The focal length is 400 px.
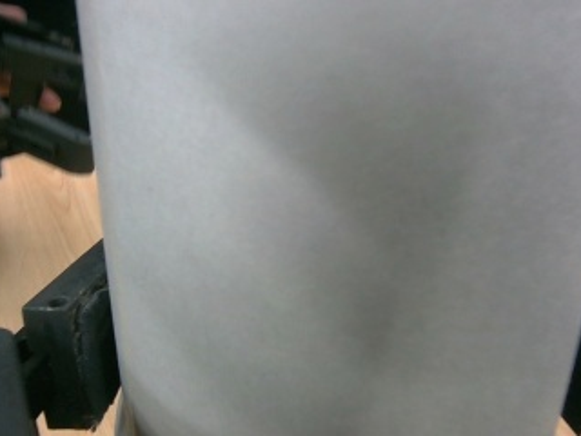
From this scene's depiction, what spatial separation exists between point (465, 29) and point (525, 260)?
0.03m

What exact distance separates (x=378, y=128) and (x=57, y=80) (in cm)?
26.8

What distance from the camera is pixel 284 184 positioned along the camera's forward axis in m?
0.04

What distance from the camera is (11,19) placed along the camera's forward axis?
23.7cm

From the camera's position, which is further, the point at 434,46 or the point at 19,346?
the point at 19,346

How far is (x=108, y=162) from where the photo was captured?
5.4cm

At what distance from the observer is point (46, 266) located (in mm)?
309

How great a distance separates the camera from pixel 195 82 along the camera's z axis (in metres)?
0.04

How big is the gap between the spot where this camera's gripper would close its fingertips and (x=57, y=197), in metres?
0.35

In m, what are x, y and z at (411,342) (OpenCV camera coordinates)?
(0.015, 0.016, 0.050)

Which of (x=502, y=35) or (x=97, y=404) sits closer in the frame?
(x=502, y=35)

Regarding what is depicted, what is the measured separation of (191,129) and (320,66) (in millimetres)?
16

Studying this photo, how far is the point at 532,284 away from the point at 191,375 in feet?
0.16

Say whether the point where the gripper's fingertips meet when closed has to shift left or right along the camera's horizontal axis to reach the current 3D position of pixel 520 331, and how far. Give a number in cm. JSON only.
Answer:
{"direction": "right", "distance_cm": 2.3}

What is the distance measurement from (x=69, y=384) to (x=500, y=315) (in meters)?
0.07

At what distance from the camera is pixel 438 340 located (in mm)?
50

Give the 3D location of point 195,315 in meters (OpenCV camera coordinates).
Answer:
(-0.013, 0.013, 0.053)

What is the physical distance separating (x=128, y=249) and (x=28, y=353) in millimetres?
27

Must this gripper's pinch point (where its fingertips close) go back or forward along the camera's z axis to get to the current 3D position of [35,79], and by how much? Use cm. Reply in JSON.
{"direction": "forward", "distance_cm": 12.7}

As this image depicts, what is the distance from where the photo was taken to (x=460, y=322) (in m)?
0.05

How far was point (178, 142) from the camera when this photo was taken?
4.7cm

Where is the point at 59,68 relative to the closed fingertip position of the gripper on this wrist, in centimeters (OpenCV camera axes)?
(-15.1, -10.0, 12.9)

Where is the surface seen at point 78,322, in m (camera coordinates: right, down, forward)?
(-0.035, 0.017, 0.064)

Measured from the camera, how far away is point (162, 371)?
0.195 ft
